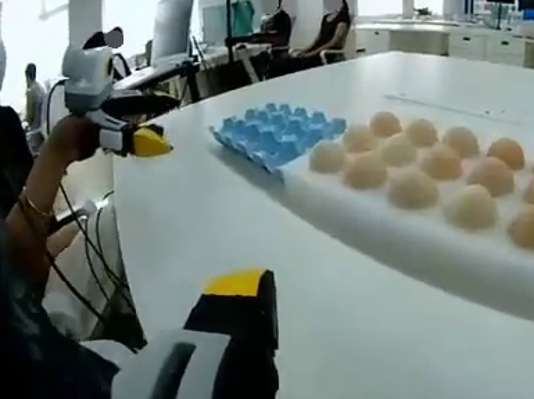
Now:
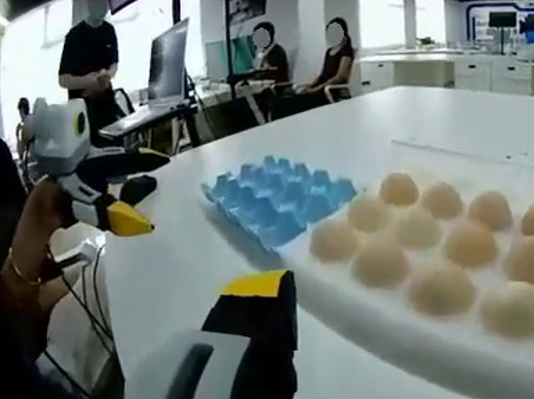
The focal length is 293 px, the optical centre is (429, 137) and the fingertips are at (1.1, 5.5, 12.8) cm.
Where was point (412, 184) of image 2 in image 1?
[396, 121]
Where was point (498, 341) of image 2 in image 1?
[458, 233]
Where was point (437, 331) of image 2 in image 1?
[408, 221]
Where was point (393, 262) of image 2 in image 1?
[376, 173]
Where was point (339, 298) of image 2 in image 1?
[330, 198]
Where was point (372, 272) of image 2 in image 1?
[358, 179]
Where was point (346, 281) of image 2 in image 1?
[336, 186]
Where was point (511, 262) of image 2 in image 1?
[474, 177]
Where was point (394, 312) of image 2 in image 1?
[375, 207]
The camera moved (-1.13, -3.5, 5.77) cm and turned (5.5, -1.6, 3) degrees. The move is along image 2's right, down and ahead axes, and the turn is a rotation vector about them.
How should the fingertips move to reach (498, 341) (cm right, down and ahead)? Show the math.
Same point in image 1: (458, 233)
Lens distortion: too large to triangulate
Depth by eye ≈ 14.4 cm
Right of the camera ≈ 4.2 cm
Down from the camera ≈ 12.5 cm
Offset = (right, down, depth) - fingertips = (4.2, 12.5, 14.4) - (1.1, 5.5, 12.8) = (3.1, 7.0, 1.6) cm
Between the fingers? no
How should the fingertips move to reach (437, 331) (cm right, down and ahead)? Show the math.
Same point in image 1: (408, 221)
Lens distortion: too large to triangulate
Depth by eye ≈ 15.7 cm
Right of the camera ≈ 0.5 cm
Down from the camera ≈ 12.4 cm
Offset = (right, down, depth) - fingertips = (0.5, 12.4, 15.7) - (1.1, 5.5, 12.8) = (-0.6, 6.9, 2.9) cm
Between the fingers? no
